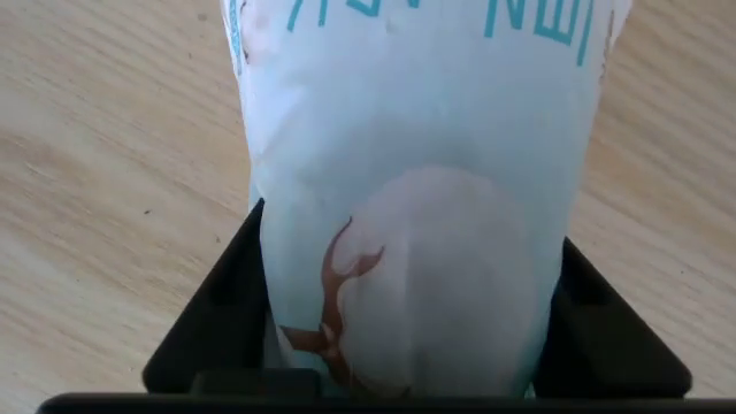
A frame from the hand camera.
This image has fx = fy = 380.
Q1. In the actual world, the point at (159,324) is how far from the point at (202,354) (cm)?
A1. 9.1

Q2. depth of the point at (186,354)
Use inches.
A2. 2.8

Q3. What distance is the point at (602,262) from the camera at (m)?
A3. 0.144

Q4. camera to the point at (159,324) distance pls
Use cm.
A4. 14.5

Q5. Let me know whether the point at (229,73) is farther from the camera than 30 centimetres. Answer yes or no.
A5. no

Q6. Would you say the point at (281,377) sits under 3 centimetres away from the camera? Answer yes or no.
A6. no

